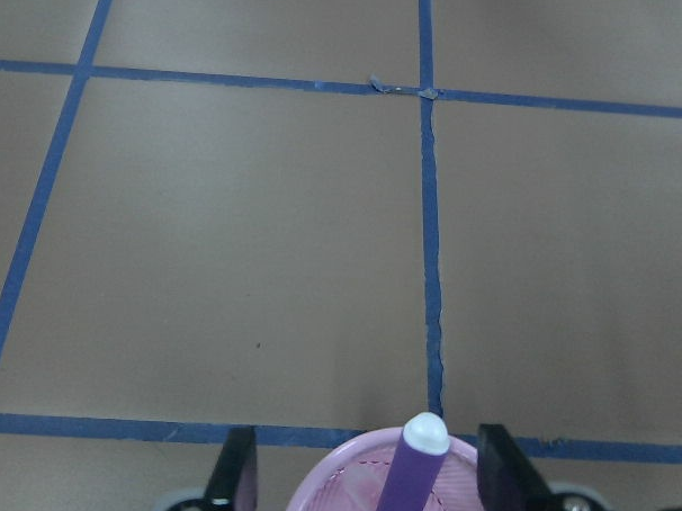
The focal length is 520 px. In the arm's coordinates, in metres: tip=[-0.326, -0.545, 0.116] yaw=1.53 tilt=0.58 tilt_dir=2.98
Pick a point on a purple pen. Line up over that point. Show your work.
Purple pen: at (423, 445)
Going straight down, the gripper lands at: (357, 457)
Offset right in the picture ≈ 0.018 m
Offset up in the picture ≈ 0.001 m
Picture right, in the arm's axes = (cos(yaw), sin(yaw)) = (cos(1.53), sin(1.53)) = (0.041, 0.999)
Picture up, in the arm's axes = (-sin(yaw), cos(yaw)) = (-0.999, 0.041)
Move = offset right × picture right + offset up × picture up = 0.018 × (0.041, 0.999) + 0.001 × (-0.999, 0.041) = (0.000, 0.018) m
Target = tip + move = (-0.326, -0.545) + (0.000, 0.018) = (-0.326, -0.527) m
Length of the move = √(0.000² + 0.018²) = 0.018 m
Lined up before moving (within 0.02 m)? 0.018 < 0.02, so yes
